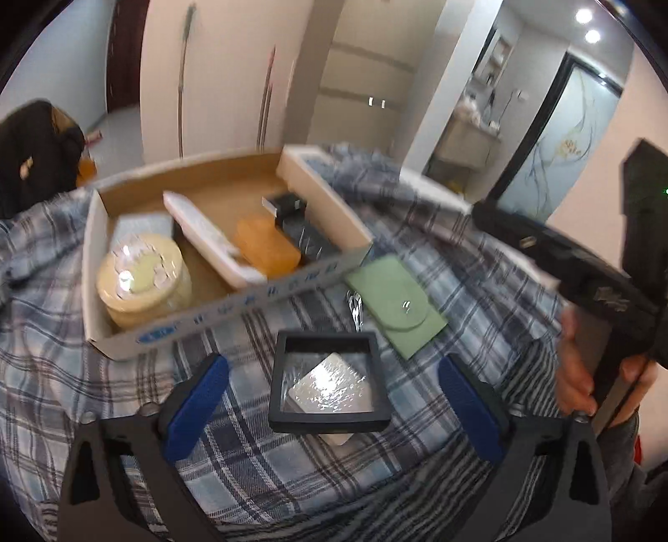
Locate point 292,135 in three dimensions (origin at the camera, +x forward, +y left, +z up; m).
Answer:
(1.330, 0.245, 0.867)

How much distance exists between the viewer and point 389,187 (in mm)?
318

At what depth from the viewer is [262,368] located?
16.9cm

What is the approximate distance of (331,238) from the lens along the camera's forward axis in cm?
26.8

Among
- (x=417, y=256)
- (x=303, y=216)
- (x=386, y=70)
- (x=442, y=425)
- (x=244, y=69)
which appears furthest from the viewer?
(x=244, y=69)

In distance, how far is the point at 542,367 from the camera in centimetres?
17.8

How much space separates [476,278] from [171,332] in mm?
321

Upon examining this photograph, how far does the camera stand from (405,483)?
4.98 inches

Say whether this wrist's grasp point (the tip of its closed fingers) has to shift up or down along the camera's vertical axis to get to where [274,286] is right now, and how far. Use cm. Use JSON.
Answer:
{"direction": "up", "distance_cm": 3.1}

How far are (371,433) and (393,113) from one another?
150.3 cm

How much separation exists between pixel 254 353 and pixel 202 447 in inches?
3.13

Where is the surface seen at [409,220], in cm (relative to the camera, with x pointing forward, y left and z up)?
(31.5, -9.7, 7.8)

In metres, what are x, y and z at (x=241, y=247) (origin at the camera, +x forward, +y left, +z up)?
(0.211, 0.080, 0.030)

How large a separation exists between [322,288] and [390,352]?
0.08m

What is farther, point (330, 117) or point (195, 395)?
point (330, 117)

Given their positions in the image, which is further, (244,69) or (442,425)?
(244,69)

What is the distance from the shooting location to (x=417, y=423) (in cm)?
16.9

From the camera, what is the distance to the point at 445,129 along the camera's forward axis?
1507 millimetres

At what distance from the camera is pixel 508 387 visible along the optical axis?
0.586 ft

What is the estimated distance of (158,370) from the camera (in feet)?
0.46

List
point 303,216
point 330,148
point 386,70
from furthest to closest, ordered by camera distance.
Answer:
1. point 386,70
2. point 330,148
3. point 303,216

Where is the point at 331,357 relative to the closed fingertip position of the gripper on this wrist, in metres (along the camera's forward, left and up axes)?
(0.036, 0.001, -0.016)

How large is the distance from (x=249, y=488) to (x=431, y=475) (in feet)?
0.39

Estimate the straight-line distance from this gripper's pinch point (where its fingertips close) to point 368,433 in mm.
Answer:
80

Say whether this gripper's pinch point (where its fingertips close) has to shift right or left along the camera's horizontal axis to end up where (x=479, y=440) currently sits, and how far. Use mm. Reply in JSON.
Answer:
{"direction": "right", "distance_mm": 52}

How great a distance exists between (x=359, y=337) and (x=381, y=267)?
4.06 inches

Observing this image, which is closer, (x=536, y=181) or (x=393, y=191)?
(x=393, y=191)
